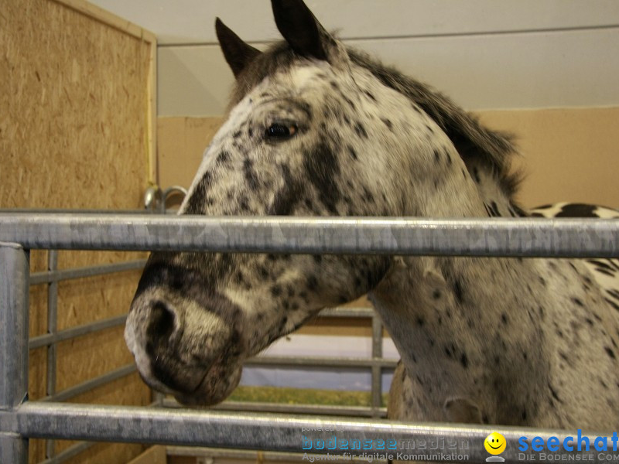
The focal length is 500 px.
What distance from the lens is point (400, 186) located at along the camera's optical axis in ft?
2.93

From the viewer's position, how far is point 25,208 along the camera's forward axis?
1934mm

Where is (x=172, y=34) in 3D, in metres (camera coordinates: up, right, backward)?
(1.11, -0.77, -2.83)

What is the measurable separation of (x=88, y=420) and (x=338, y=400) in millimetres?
2251

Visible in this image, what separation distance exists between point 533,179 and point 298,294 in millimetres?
2109

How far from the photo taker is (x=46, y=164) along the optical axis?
6.95 feet

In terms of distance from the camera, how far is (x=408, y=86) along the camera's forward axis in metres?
1.04

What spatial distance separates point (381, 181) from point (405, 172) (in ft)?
0.21

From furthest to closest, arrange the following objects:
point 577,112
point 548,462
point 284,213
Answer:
point 577,112, point 284,213, point 548,462

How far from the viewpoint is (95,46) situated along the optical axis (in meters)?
2.36

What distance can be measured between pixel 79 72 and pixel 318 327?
5.64ft

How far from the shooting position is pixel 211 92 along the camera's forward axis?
2.84 m

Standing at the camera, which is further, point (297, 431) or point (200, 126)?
point (200, 126)

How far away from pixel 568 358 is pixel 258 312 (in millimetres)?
602

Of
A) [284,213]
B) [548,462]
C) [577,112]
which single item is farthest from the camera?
[577,112]

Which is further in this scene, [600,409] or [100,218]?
[600,409]

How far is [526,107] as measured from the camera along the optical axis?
2535mm

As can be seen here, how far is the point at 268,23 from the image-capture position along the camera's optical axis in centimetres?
275

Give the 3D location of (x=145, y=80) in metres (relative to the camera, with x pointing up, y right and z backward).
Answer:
(0.83, -0.90, -2.76)

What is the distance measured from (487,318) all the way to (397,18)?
213 cm

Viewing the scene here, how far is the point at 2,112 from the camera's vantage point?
1.90 m

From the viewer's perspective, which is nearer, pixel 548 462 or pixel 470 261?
pixel 548 462

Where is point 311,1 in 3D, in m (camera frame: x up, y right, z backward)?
(1.24, 0.01, -2.70)
